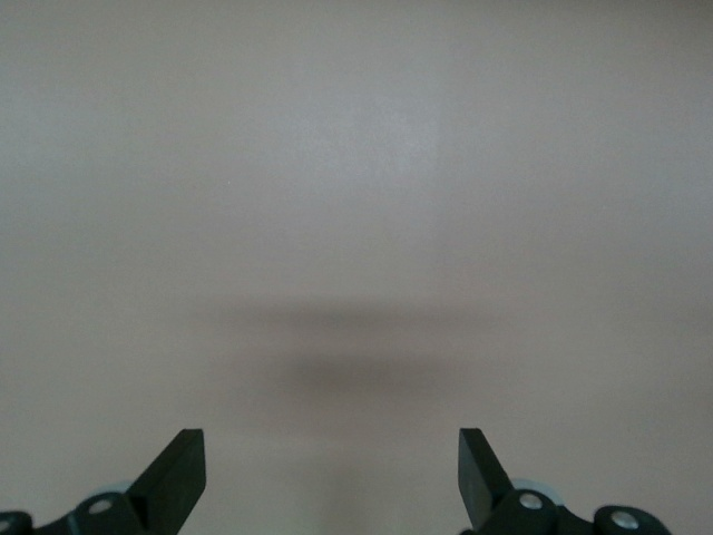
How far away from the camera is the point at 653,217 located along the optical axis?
0.556 meters

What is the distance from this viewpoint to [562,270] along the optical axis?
56.9 centimetres

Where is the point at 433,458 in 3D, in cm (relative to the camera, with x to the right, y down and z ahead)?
(10.5, 26.5, 61.1)

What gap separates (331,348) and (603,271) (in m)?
0.376

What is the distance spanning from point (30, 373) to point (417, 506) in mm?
583

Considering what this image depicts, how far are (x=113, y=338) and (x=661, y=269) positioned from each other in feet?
2.452

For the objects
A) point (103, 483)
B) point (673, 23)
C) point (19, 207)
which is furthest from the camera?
point (103, 483)

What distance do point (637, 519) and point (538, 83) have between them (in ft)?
1.814

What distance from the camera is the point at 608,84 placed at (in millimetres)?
533

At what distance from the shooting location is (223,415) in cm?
60.8

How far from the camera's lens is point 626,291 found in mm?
571

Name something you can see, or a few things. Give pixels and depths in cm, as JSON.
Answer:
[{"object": "bare table", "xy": [357, 168], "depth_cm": 55.5}]

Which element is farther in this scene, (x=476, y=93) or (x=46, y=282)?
(x=46, y=282)

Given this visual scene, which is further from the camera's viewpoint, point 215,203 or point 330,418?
point 330,418

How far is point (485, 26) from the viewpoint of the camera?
1.727 feet

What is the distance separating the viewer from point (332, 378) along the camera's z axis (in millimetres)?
597

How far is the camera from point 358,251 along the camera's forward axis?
1.871 feet

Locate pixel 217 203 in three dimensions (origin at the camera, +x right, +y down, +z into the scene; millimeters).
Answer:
(-186, -90, 565)
